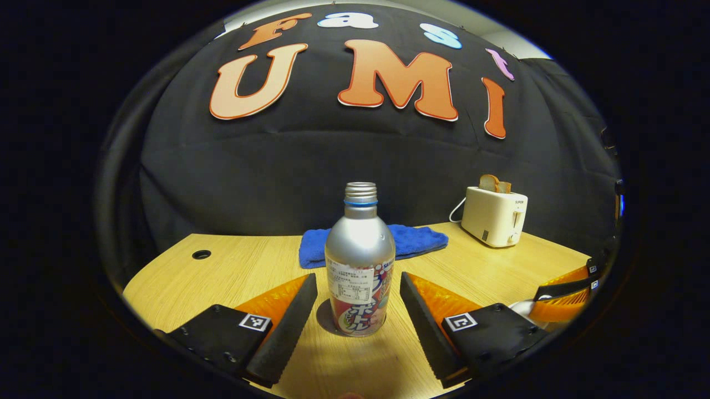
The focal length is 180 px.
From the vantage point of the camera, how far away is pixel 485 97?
43.4cm

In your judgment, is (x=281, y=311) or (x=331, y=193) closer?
(x=281, y=311)

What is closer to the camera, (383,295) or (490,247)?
(383,295)

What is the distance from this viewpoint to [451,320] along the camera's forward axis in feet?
0.220

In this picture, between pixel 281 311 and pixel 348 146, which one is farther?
pixel 348 146

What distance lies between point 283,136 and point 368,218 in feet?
1.151

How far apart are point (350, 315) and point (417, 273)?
21.0 centimetres

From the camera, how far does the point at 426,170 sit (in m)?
0.475

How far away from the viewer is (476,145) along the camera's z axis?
1.615ft

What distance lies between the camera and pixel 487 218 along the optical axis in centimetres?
37.8

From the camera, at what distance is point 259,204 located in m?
0.410

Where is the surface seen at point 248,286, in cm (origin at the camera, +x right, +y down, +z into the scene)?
(-18.9, 16.8, 23.8)

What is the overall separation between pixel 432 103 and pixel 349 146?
29.6 centimetres

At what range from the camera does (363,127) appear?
1.314ft

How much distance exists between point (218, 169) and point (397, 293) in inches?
20.21

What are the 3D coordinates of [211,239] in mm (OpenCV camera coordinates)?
(-426, 125, 386)

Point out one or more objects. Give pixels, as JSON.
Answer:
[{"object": "silver water bottle", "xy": [359, 260]}]

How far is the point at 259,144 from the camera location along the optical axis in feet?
1.190
